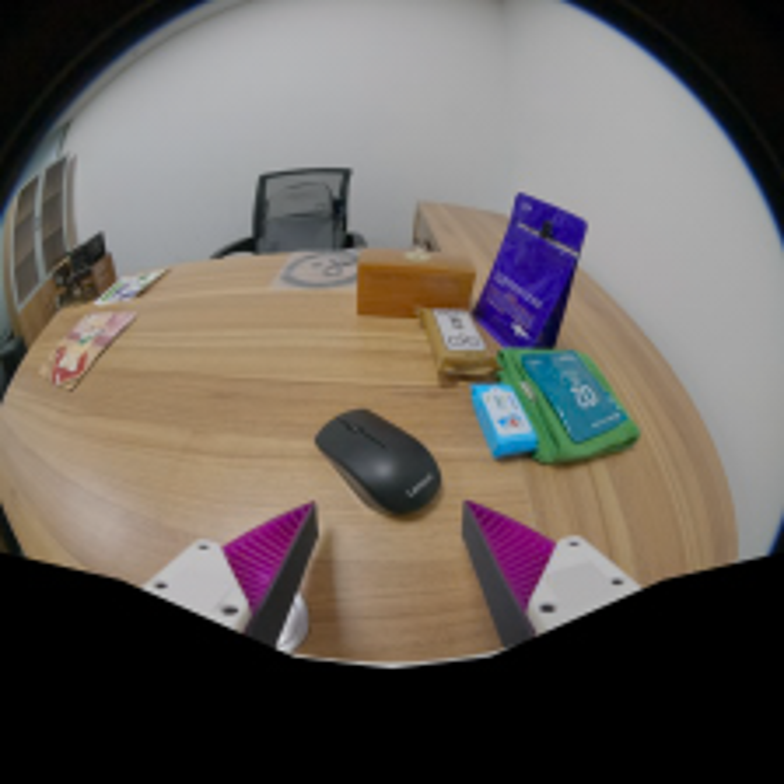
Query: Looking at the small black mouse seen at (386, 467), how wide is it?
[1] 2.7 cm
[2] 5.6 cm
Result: [2]
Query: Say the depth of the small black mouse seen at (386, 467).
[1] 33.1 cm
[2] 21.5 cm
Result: [2]
